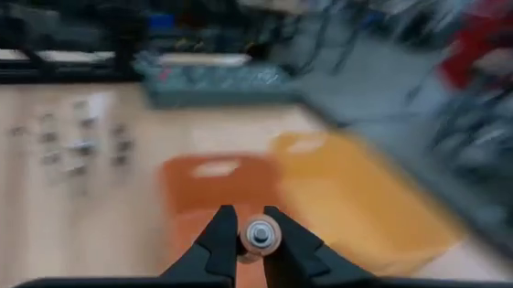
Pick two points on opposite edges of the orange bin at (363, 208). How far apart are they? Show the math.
True size ≈ 20.7 cm
Opposite edges: (278, 137), (427, 261)
Size in pixels = √((427 − 278)² + (261 − 137)²) = 194 px
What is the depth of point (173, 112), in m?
0.552
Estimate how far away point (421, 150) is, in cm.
252.1
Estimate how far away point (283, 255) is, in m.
0.079
